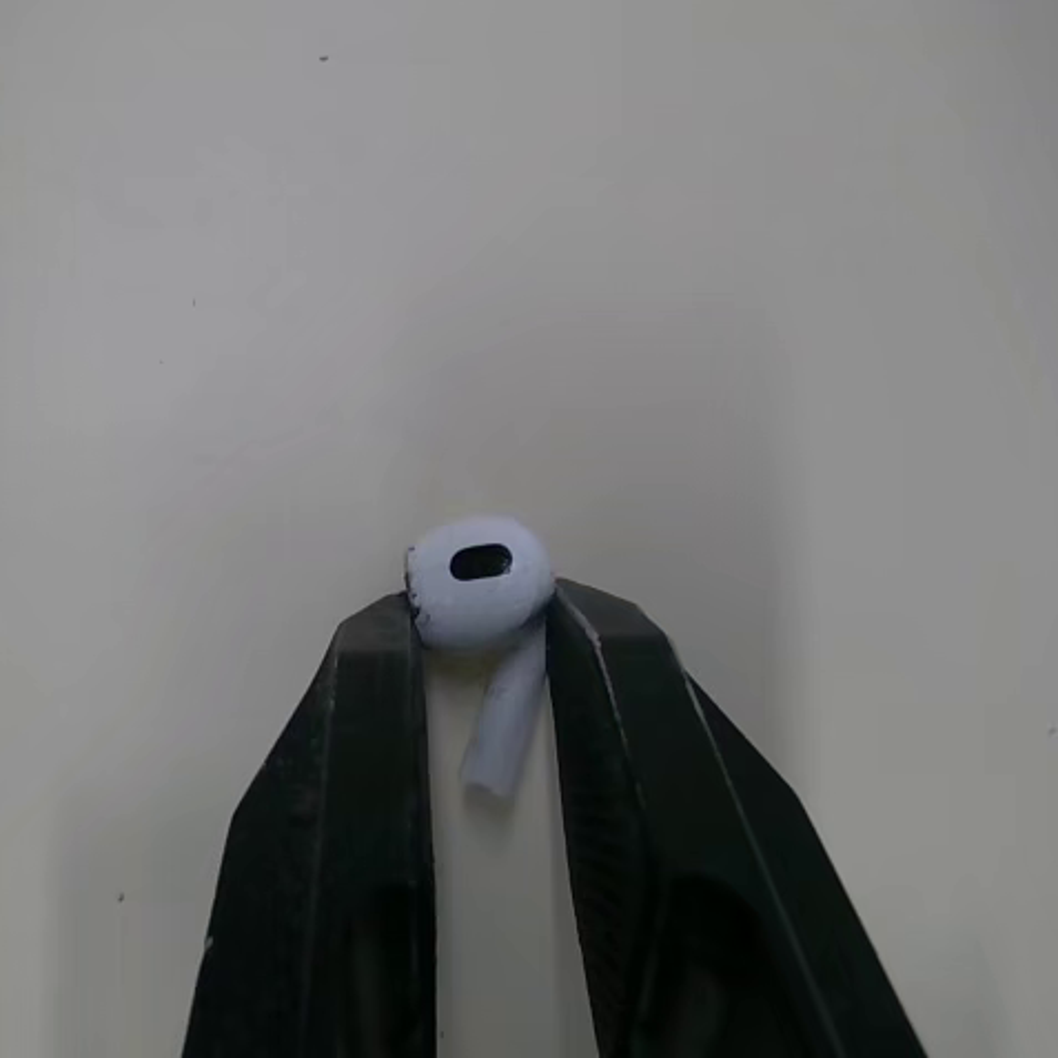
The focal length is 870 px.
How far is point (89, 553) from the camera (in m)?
0.100
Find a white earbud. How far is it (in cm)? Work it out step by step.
Location: (480, 571)
Edges: (462, 522), (527, 751)
Apparent size = √((527 - 462)² + (751 - 522)²) = 238 px
Physical size ≈ 2.6 cm
Distance = focal length · physical size / apparent size = 870 · 2.6 / 238 = 9.5 cm
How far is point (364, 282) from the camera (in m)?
0.104
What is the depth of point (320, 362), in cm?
10.3
